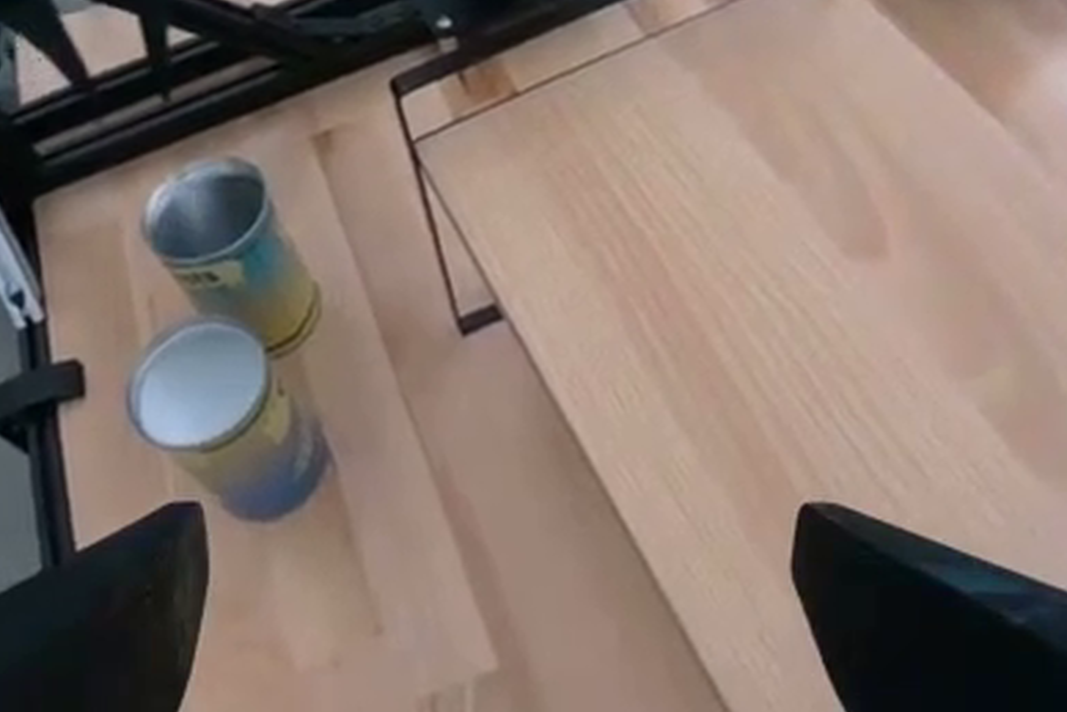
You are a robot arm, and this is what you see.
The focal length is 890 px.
For a two-finger grasp, how wide is the can near (213, 235), in millimeters? Tell me briefly.
Roughly 58 mm.

What is the real-world size of the can near (213, 235) at its longest, in millimeters? Tell me briefly.
Somewhere around 112 mm.

